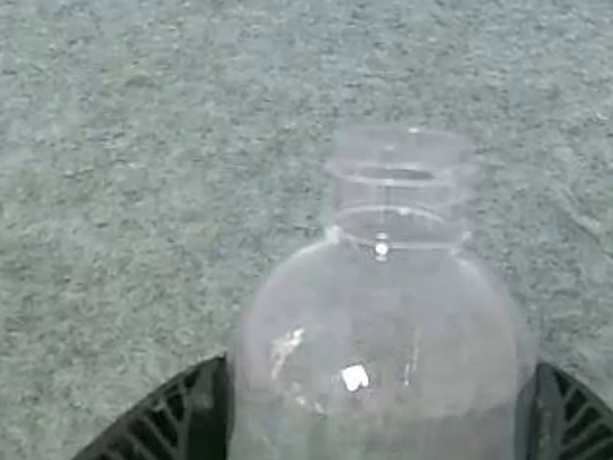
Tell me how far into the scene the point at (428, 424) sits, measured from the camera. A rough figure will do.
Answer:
About 126 mm
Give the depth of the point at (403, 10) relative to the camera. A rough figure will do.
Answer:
About 331 mm
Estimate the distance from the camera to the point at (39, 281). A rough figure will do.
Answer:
About 279 mm
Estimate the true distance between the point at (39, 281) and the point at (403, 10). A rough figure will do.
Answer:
About 166 mm
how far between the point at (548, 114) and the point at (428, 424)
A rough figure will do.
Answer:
About 191 mm
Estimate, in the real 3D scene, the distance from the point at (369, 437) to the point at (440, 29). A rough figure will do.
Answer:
About 226 mm
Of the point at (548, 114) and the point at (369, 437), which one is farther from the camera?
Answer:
The point at (548, 114)
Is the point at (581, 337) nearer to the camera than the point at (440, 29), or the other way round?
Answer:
The point at (581, 337)
